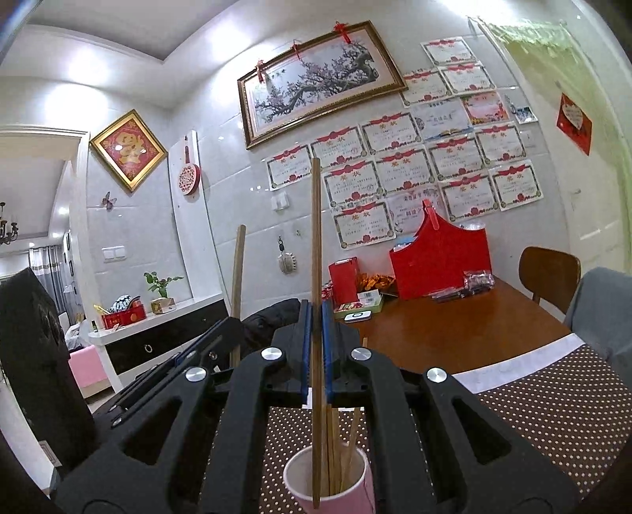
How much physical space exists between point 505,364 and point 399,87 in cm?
122.8

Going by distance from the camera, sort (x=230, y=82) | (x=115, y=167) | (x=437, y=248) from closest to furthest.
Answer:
(x=437, y=248) → (x=115, y=167) → (x=230, y=82)

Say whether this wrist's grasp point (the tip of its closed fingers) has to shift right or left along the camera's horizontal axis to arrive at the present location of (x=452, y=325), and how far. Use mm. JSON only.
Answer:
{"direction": "right", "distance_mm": 370}

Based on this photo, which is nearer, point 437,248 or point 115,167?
point 437,248

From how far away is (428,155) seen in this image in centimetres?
101.4

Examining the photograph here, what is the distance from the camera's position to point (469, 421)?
0.145 feet

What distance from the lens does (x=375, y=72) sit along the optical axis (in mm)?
1038

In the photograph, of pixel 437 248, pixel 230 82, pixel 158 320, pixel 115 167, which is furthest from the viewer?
pixel 230 82

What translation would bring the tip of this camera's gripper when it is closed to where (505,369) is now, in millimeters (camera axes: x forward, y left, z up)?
(167, -339, -190)

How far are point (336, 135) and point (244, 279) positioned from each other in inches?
39.26

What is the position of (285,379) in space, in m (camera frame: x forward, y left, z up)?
(0.067, 0.010, -0.042)

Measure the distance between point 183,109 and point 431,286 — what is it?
215.9cm

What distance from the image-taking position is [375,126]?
1.091 meters

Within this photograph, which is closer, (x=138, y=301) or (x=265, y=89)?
(x=138, y=301)

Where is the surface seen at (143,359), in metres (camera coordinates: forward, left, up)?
(0.853, 0.837, -0.556)

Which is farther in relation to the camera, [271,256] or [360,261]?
[271,256]

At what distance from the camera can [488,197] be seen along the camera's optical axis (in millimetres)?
922

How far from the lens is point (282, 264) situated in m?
1.344

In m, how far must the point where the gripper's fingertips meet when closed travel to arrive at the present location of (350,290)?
0.960

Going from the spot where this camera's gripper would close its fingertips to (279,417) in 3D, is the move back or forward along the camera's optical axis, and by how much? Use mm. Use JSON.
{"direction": "forward", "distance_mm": 255}

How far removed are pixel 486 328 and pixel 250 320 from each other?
2.615ft

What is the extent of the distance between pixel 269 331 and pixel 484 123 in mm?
1360

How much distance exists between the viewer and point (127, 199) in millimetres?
1249

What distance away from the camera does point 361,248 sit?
46.36 inches

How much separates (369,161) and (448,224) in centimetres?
50.6

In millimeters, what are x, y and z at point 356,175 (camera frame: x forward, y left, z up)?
(1154, -190, 336)

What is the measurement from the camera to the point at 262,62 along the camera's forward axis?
127.0 cm
